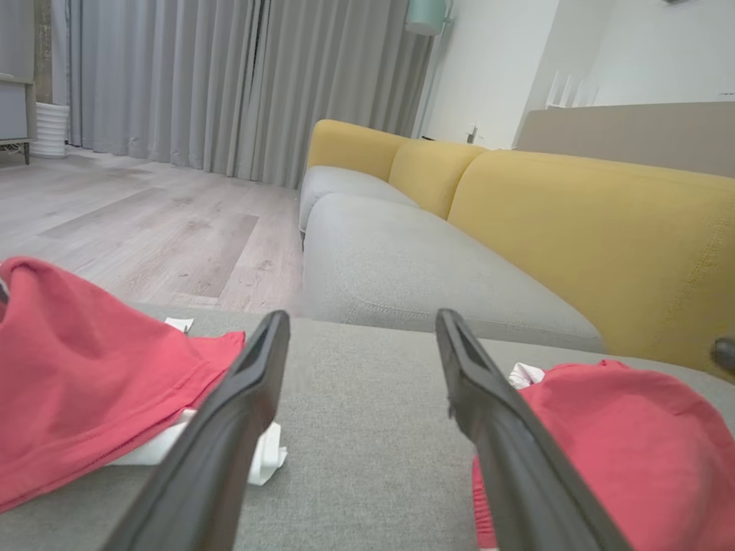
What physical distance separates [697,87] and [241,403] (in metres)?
1.83

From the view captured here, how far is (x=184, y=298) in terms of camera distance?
1.15 metres

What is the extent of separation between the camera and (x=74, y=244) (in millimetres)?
1339

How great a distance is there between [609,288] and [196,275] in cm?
124.3

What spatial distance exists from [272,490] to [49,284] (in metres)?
0.17

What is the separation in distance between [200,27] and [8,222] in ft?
8.22

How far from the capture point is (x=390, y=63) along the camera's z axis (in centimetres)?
342.0

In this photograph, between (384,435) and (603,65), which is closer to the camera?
(384,435)

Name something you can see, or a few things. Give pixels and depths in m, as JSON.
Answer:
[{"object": "yellow backrest", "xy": [620, 237], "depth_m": 0.807}]

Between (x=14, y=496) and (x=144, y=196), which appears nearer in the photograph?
(x=14, y=496)

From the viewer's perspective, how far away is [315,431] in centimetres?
25.1

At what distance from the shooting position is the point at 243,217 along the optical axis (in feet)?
7.24

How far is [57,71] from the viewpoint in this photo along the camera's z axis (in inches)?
111.23

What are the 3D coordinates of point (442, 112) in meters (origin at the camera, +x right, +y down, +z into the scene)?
(0.571, -1.240, 2.894)

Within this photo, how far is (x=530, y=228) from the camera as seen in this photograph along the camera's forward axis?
1.11 meters

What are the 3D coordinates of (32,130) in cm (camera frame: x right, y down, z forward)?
(-207.6, -90.4, 223.0)

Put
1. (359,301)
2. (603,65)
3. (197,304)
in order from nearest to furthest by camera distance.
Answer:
(359,301) → (197,304) → (603,65)

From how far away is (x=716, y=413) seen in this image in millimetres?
267
